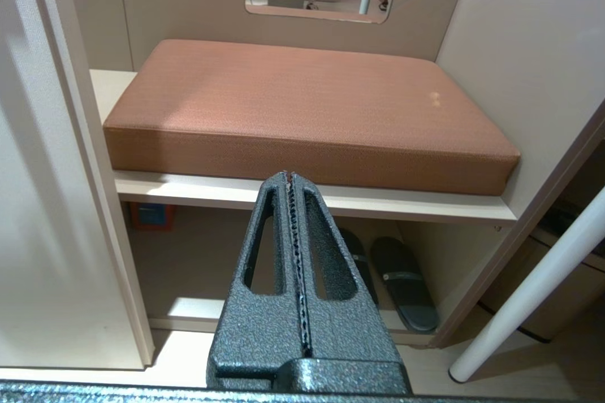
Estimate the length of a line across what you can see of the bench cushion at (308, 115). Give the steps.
Actual size ≈ 67.0 cm
Edge pixels: (117, 102), (497, 128)
Size in the image = √((497 − 117)² + (128 − 102)²) = 381 px
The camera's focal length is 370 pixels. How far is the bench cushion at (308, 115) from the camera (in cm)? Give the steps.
Depth = focal length × actual size ÷ size in the image = 370 × 67.0 ÷ 381 = 65.1 cm
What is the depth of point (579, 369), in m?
0.86
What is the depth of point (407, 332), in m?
0.83
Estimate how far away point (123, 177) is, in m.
0.62
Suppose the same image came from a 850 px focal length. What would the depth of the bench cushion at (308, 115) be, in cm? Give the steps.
Depth = focal length × actual size ÷ size in the image = 850 × 67.0 ÷ 381 = 149.5 cm
